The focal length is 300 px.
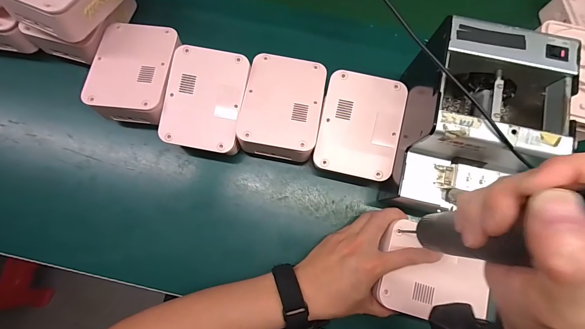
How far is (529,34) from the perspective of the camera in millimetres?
283

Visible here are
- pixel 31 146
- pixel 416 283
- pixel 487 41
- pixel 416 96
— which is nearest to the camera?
pixel 487 41

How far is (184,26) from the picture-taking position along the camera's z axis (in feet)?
1.512

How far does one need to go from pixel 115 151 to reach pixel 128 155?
0.019 meters

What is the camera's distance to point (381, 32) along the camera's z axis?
451 millimetres

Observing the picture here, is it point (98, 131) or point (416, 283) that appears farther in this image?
point (98, 131)

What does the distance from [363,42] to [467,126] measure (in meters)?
0.255

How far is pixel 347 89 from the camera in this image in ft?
1.212

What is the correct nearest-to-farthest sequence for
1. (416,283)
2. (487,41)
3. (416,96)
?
(487,41) → (416,283) → (416,96)

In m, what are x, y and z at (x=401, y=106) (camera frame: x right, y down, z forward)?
(0.134, -0.072, 0.366)

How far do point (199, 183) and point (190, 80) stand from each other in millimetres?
137

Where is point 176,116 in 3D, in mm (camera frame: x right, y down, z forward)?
(-146, -61, 372)

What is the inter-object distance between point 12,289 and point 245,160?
103.1 centimetres

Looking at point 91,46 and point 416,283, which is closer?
point 416,283

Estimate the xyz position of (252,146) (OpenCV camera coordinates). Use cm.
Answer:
(-5.1, -2.3, 37.8)

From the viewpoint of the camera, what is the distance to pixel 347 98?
1.210ft

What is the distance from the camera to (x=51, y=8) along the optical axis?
0.318m

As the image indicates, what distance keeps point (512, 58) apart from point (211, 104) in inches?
12.83

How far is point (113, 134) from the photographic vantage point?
41.5 centimetres

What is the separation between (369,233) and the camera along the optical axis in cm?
33.4

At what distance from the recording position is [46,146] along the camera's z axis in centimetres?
41.2

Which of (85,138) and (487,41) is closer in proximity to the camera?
(487,41)

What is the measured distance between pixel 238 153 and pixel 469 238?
11.73 inches
